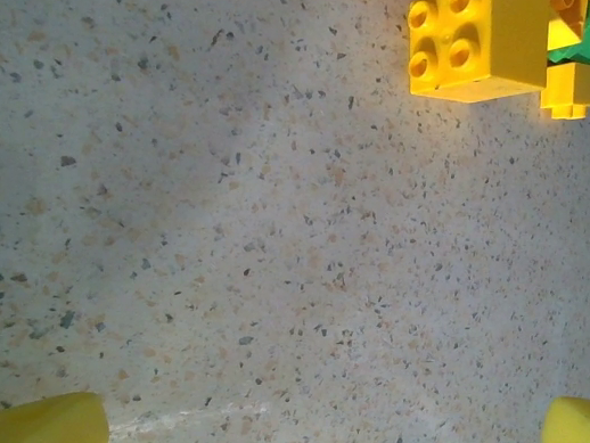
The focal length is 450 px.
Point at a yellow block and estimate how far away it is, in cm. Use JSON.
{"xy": [477, 33], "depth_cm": 13.7}
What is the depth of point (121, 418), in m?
0.109
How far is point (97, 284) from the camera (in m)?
0.102
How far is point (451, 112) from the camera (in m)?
0.177
